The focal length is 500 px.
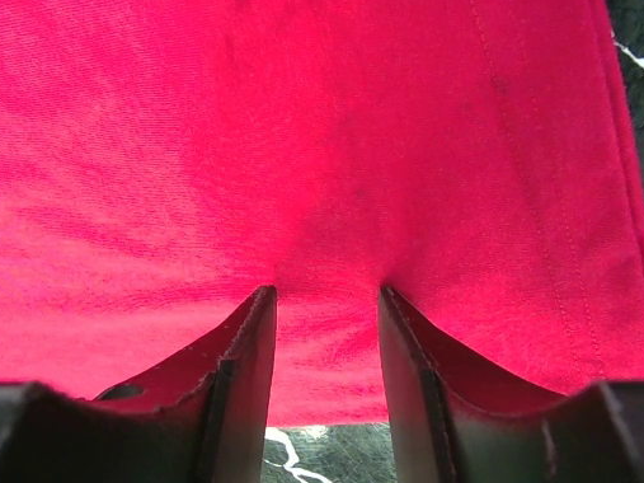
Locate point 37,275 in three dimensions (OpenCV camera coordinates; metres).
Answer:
(-0.100, 0.012, 0.175)

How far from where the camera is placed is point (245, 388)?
9.8 centimetres

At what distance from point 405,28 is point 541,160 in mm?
44

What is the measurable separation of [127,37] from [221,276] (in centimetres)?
7.3

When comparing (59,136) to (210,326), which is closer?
(59,136)

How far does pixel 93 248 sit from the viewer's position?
0.162 m

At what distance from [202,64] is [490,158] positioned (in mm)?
72

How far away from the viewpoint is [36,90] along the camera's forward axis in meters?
0.133

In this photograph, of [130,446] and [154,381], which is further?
[154,381]

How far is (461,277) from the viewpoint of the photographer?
139mm

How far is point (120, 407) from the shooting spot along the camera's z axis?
0.064m

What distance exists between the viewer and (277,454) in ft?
0.724

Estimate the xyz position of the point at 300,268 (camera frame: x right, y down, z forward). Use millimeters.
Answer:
(-6, 8, 149)

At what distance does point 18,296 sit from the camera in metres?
0.185

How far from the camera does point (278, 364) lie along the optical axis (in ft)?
0.584

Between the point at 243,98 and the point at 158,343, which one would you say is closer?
the point at 243,98

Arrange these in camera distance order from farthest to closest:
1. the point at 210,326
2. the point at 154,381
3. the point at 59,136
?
the point at 210,326 → the point at 59,136 → the point at 154,381

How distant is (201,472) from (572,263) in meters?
0.106

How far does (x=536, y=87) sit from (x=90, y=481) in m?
0.106

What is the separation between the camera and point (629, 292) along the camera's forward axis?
0.426ft

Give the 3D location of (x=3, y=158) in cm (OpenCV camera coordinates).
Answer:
(-9.5, -2.5, 14.8)

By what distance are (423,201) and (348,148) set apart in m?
0.024

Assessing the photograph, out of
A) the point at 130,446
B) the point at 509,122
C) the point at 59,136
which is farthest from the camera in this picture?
the point at 59,136
